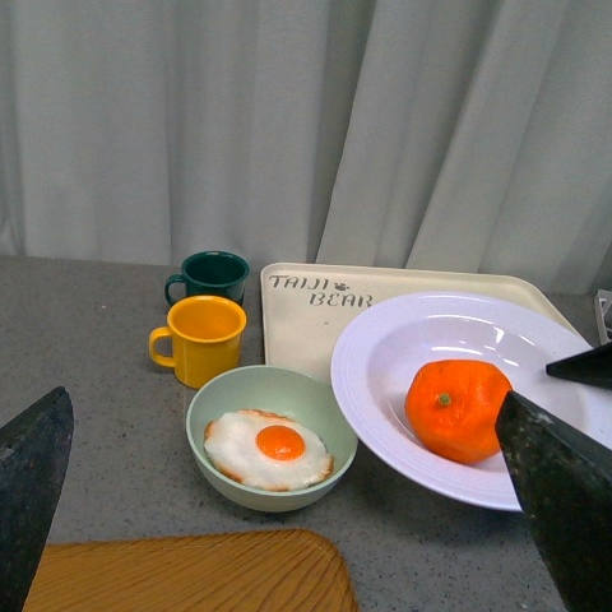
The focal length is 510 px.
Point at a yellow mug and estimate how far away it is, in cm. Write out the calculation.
Pixel: (204, 328)
Edge pixels: (175, 374), (231, 301)
Apparent size = √((231 − 175)² + (374 − 301)²) = 92 px
True size ≈ 9.3 cm
Distance = focal length × true size / apparent size = 510 × 9.3 / 92 = 51.6 cm
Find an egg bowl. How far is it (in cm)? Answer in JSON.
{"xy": [283, 392], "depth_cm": 46.0}
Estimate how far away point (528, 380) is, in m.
0.45
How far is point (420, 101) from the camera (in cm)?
59.4
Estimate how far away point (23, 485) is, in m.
0.08
